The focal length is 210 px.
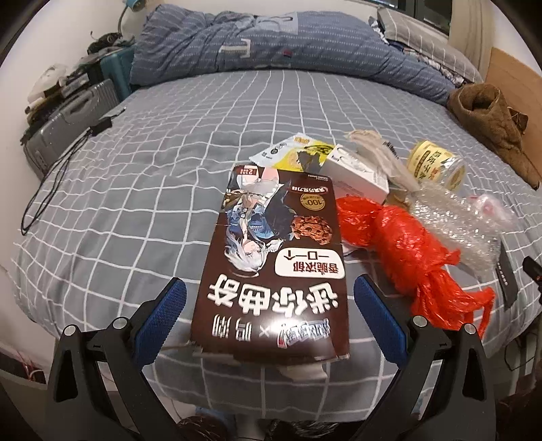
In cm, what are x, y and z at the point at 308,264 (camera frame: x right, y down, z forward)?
(2.5, 2.6, 12.5)

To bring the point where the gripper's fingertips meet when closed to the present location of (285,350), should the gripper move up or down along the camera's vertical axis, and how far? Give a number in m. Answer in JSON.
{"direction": "down", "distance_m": 0.032}

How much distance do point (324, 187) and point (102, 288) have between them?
23.7 centimetres

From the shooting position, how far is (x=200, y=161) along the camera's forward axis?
27.2cm

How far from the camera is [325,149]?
263mm

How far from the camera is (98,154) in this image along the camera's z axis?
1.071ft

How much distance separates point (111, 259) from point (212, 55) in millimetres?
837

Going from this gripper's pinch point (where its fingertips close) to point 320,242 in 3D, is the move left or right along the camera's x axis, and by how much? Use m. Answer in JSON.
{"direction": "right", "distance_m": 0.035}

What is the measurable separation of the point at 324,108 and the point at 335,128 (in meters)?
0.107

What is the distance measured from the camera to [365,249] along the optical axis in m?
0.186

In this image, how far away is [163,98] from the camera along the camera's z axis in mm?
526

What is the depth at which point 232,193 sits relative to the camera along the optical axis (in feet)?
0.529

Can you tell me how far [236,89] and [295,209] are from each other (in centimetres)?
52.9

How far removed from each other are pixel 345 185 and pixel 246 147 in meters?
0.167

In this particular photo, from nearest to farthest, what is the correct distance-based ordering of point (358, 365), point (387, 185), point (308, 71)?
point (358, 365), point (387, 185), point (308, 71)

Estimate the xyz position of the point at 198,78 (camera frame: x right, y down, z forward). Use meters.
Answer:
(-0.281, -0.574, 0.651)

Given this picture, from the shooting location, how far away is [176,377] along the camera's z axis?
0.125m

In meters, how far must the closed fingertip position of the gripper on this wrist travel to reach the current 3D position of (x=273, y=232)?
0.030

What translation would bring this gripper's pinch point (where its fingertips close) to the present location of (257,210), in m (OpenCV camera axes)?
(-0.008, -0.044, 0.020)

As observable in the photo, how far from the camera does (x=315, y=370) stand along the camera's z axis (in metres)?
0.125

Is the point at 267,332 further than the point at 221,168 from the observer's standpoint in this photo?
No

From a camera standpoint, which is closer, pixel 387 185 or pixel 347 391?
pixel 347 391

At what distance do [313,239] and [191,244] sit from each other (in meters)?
0.117

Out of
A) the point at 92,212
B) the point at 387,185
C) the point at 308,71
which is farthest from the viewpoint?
the point at 308,71

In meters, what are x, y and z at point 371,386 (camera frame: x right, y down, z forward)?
(0.085, 0.135, 0.117)

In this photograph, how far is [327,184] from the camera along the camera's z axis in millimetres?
174
